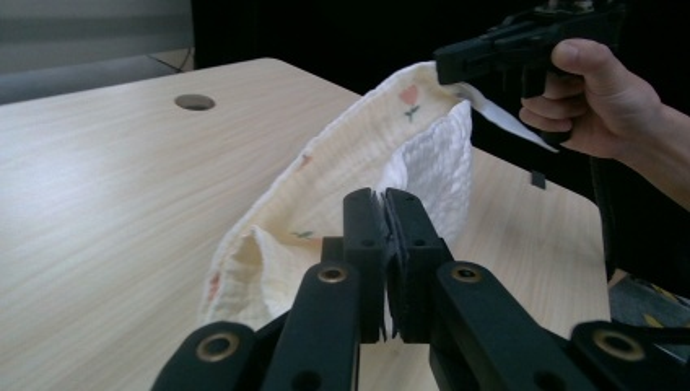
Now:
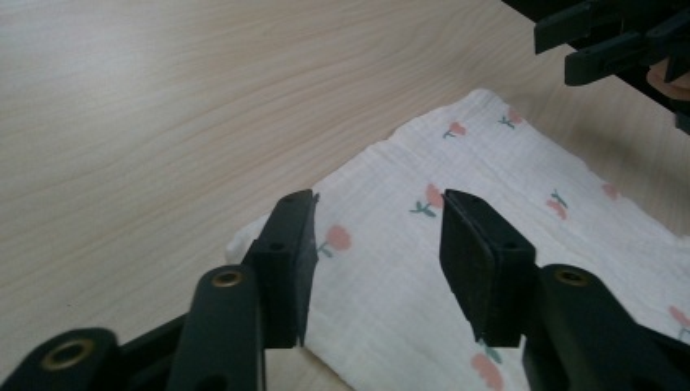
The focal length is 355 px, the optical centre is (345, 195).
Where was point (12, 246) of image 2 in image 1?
out of view
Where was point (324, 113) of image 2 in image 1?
[191, 234]
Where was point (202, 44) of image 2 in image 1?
[82, 192]
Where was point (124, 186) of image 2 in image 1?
out of view
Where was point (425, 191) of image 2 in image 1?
hidden
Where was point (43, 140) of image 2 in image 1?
out of view
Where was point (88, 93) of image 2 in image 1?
out of view
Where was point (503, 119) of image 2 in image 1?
hidden
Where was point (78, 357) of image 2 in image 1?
on the gripper
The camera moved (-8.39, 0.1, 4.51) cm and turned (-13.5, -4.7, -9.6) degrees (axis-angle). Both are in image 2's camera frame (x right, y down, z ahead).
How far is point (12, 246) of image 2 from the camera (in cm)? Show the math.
Same point in image 1: out of view, so can't triangulate
Depth by eye ≈ 14.2 cm
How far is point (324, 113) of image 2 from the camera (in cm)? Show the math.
Same point in image 1: (191, 234)
Lens distortion: small
Without the rotation = (191, 234) rotated by (13.5, 4.7, 9.6) degrees = (226, 127)
Parallax in x = 226 - 324 = -98 px
Pixels from centre = 226 - 345 = -119 px
Depth = (focal length × move right - pixels from centre × move ahead) / parallax = (355 × (-8.39) - (-119) × 4.51) / (-98) = (-2978.45 - (-536.69)) / (-98) = -2441.76 / (-98) = 24.9 cm
